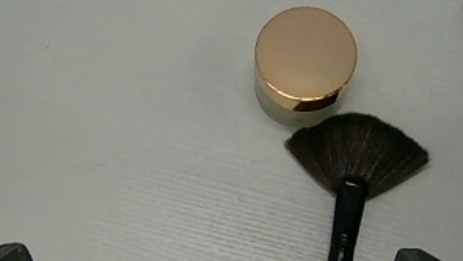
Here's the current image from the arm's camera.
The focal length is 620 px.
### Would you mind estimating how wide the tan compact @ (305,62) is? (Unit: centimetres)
5.4 centimetres

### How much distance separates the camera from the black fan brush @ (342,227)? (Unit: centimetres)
34.0 centimetres

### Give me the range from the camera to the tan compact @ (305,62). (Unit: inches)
12.8 inches

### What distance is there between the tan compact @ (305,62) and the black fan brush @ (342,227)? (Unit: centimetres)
9.2 centimetres

